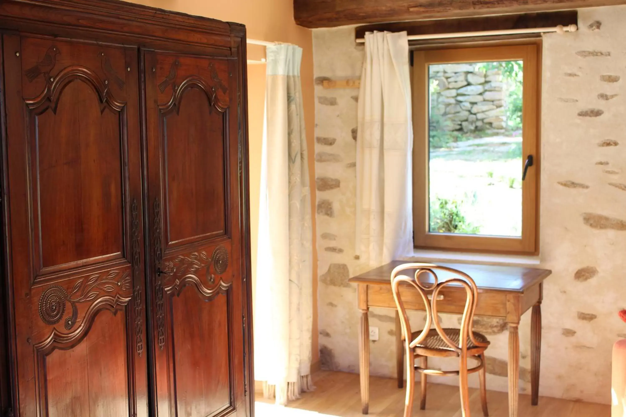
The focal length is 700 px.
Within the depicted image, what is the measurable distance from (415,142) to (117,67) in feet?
8.24

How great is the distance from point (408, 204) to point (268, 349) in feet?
3.96

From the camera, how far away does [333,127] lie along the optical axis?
14.8 feet

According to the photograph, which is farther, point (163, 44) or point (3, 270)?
point (163, 44)

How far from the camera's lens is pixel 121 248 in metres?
2.28

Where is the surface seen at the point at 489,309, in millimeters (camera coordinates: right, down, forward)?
(856, 488, 3402)

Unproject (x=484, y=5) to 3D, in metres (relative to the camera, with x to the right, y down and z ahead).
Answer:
(0.92, -1.09, 3.78)

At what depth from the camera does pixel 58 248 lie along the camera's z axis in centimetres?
206

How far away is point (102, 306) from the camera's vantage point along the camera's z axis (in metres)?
2.21

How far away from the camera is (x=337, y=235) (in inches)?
179

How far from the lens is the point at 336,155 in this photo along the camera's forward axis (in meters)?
4.51

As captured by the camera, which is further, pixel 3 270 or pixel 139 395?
pixel 139 395

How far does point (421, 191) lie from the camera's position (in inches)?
173

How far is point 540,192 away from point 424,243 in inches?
31.0

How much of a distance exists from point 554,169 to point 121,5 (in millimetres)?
2648

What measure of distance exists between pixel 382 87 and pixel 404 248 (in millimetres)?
987

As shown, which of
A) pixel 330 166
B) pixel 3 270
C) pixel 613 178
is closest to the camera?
pixel 3 270

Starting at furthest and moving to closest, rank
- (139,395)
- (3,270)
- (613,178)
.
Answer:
1. (613,178)
2. (139,395)
3. (3,270)

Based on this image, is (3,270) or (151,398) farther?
(151,398)

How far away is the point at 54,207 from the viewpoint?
6.69 feet

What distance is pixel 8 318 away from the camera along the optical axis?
190cm

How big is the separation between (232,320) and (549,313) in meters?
2.04

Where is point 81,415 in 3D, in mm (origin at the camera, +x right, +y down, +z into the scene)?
(-714, 639, 2162)
